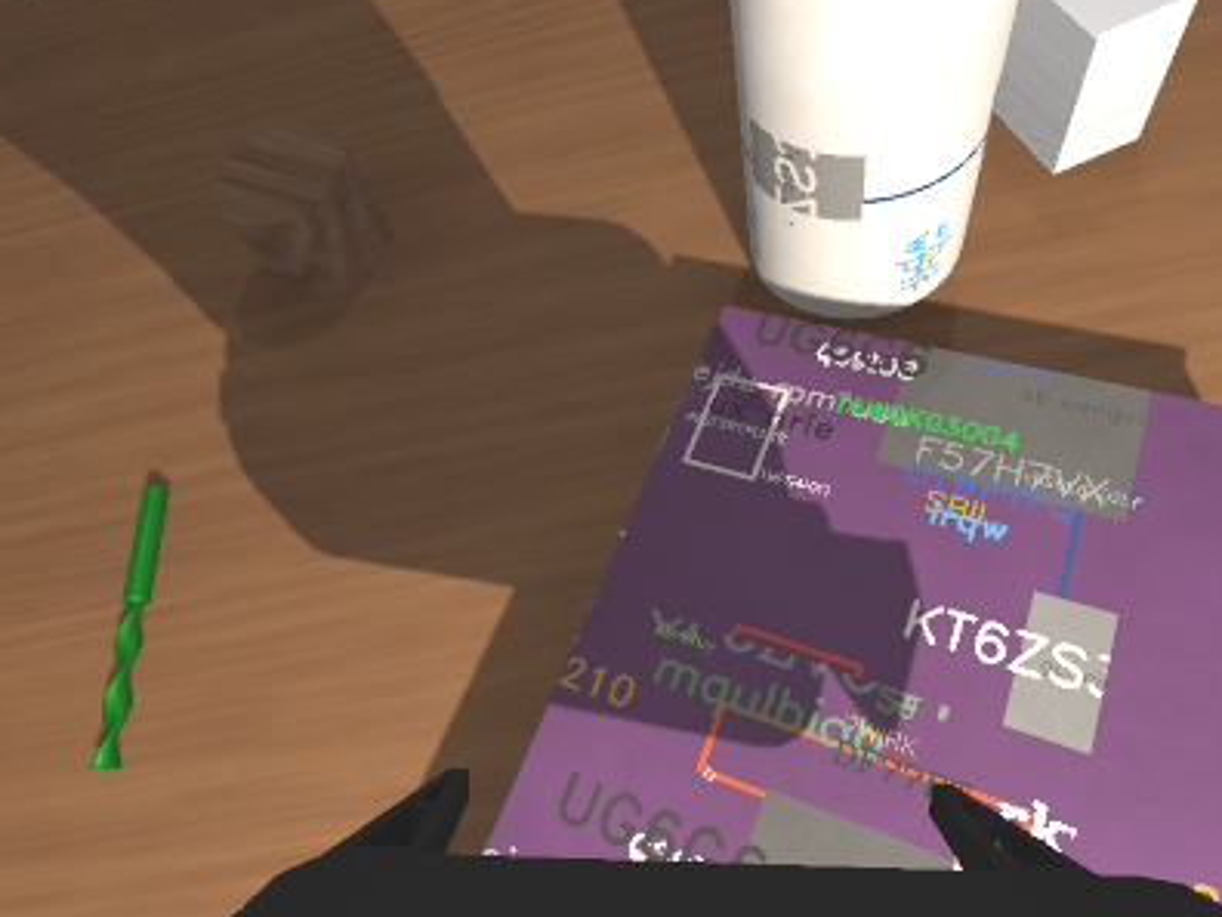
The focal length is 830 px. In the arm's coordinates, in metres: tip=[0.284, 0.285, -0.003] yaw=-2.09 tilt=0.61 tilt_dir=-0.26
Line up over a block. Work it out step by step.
Block: at (1090, 50)
Spot straight below the gripper: (711, 807)
Offset right in the image ≈ 0.108 m
Offset up in the image ≈ 0.201 m
Image right, in the arm's axes = (cos(yaw), sin(yaw)) = (cos(-2.09), sin(-2.09)) = (-0.496, -0.868)
Image up, in the arm's axes = (-sin(yaw), cos(yaw)) = (0.868, -0.496)
Move = offset right * image right + offset up * image up = 0.108 * (-0.496, -0.868) + 0.201 * (0.868, -0.496) = (0.121, -0.193) m
New position = tip + move = (0.284, 0.285) + (0.121, -0.193) = (0.405, 0.092) m
Distance to move = sqrt(0.121^2 + (-0.193)^2) = 0.228 m
Lined up before moving (within 0.02 m)? 0.228 >= 0.02, so no
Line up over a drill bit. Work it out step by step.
Drill bit: at (131, 625)
Spot straight below the gripper: (711, 807)
Offset right in the image ≈ -0.178 m
Offset up in the image ≈ 0.054 m
Image right, in the arm's axes = (cos(yaw), sin(yaw)) = (cos(-2.09), sin(-2.09)) = (-0.496, -0.868)
Image up, in the arm's axes = (-sin(yaw), cos(yaw)) = (0.868, -0.496)
Move = offset right * image right + offset up * image up = -0.178 * (-0.496, -0.868) + 0.054 * (0.868, -0.496) = (0.135, 0.128) m
New position = tip + move = (0.284, 0.285) + (0.135, 0.128) = (0.419, 0.413) m
Distance to move = sqrt(0.135^2 + 0.128^2) = 0.186 m
Lined up before moving (within 0.02 m)? 0.186 >= 0.02, so no
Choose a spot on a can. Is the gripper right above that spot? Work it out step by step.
Can: at (874, 20)
Spot straight below the gripper: (711, 807)
Offset right in the image ≈ 0.041 m
Offset up in the image ≈ 0.146 m
Image right, in the arm's axes = (cos(yaw), sin(yaw)) = (cos(-2.09), sin(-2.09)) = (-0.496, -0.868)
Image up, in the arm's axes = (-sin(yaw), cos(yaw)) = (0.868, -0.496)
Move = offset right * image right + offset up * image up = 0.041 * (-0.496, -0.868) + 0.146 * (0.868, -0.496) = (0.106, -0.108) m
New position = tip + move = (0.284, 0.285) + (0.106, -0.108) = (0.390, 0.177) m
Distance to move = sqrt(0.106^2 + (-0.108)^2) = 0.151 m
Lined up (within 0.02 m)? 0.151 >= 0.02, so no
